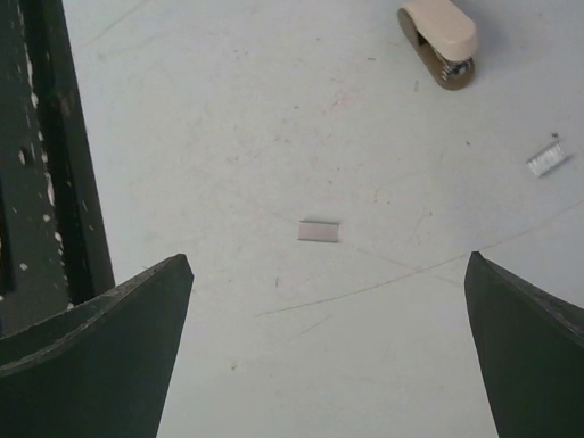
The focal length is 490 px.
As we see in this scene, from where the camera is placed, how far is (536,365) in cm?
9.5

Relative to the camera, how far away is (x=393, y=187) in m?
0.325

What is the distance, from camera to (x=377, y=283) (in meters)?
0.319

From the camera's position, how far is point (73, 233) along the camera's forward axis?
380mm

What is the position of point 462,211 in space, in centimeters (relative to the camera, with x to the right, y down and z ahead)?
(11.2, -0.5, 31.3)

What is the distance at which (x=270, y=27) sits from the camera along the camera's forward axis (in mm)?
361

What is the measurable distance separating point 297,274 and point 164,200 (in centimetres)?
11.1

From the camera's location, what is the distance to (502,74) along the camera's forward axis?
320 mm

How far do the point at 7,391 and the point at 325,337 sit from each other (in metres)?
0.266

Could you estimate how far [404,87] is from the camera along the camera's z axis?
33.3cm

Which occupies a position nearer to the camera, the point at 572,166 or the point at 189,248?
the point at 572,166

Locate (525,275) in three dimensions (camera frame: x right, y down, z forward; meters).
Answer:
(0.148, 0.036, 0.300)

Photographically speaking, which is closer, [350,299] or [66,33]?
[350,299]

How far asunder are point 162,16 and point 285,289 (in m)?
0.229

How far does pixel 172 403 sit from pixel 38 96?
10.07 inches

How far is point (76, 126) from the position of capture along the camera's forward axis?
0.389 m

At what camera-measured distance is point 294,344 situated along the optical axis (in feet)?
1.067

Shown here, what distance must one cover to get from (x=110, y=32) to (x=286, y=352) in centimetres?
27.7

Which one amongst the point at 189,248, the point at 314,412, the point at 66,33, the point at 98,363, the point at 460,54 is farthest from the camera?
the point at 66,33

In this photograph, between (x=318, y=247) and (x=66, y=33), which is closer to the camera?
(x=318, y=247)

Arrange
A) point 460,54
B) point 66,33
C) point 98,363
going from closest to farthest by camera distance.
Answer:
1. point 98,363
2. point 460,54
3. point 66,33

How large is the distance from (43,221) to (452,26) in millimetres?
316

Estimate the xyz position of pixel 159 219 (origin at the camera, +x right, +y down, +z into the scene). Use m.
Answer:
(-0.093, 0.000, 0.359)
